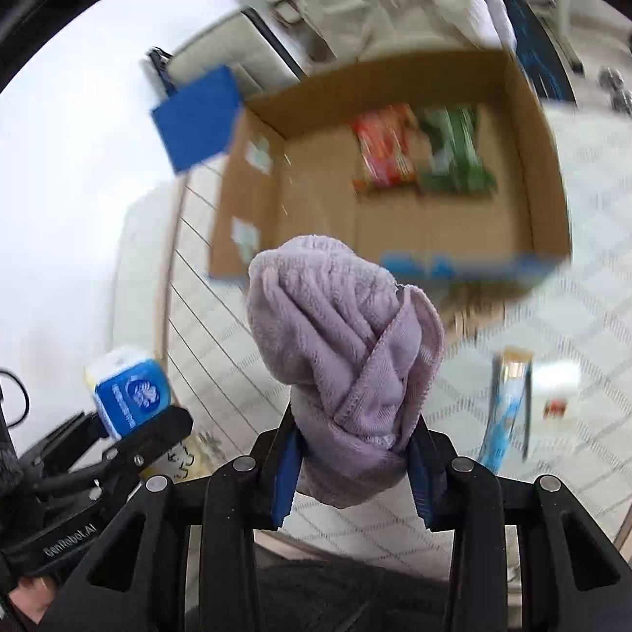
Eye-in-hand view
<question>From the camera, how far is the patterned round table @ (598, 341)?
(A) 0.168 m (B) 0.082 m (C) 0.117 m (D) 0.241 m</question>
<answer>D</answer>
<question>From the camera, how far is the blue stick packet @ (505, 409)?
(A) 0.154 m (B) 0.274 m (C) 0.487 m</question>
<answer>B</answer>
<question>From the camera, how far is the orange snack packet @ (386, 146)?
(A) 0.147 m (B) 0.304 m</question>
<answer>B</answer>
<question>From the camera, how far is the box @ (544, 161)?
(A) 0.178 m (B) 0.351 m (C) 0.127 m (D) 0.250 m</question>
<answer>A</answer>
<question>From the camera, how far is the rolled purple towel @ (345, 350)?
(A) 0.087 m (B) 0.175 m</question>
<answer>A</answer>
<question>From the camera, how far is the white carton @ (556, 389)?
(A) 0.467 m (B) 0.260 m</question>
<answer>B</answer>
